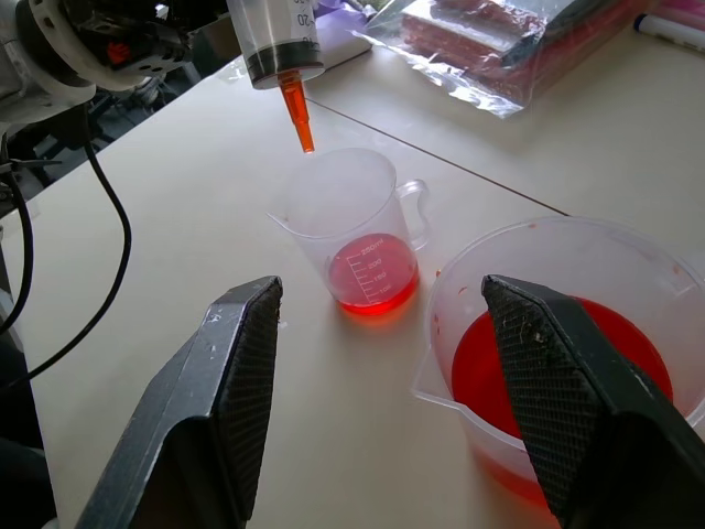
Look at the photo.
**Question:** Looking at this photo, what's the depth of the spot at (201, 382) (meters)?
**Answer:** Around 0.063 metres.

**Question:** So how far away from us is the spot at (542, 174) in this picture (meters)?
**Answer:** Around 0.331 metres.

**Question:** Measure the straight-line distance from the spot at (353, 377) to the spot at (578, 206). (Unit: meters)
**Answer:** Around 0.195 metres.

**Question:** Looking at this photo, what's the depth of the spot at (578, 206) (meters)?
**Answer:** Around 0.302 metres.

